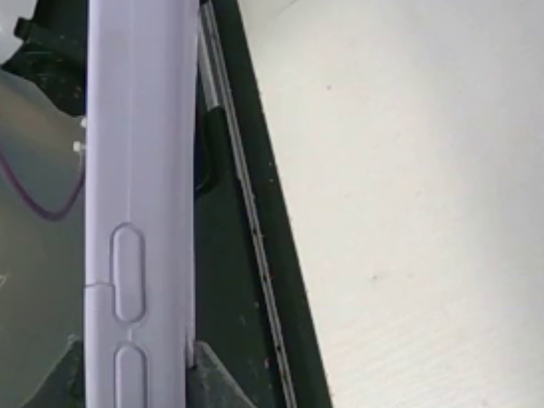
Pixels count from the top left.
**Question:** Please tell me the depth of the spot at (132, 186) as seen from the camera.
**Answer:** 95 millimeters.

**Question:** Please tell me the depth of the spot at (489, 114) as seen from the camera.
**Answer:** 424 millimeters.

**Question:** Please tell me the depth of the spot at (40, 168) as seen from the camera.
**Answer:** 694 millimeters.

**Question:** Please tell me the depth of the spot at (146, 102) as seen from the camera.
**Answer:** 96 millimeters.

